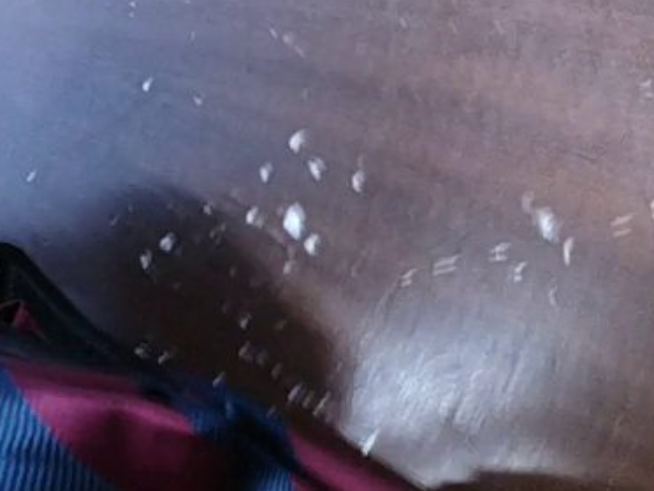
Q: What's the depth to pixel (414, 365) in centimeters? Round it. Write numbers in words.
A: ten centimetres
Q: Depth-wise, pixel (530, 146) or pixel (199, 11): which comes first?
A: pixel (530, 146)
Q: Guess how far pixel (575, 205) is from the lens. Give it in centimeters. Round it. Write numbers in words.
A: eight centimetres
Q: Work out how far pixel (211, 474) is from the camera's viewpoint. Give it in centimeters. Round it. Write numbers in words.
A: ten centimetres
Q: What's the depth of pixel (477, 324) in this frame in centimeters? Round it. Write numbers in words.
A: nine centimetres
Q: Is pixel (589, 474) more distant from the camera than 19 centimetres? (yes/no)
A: no
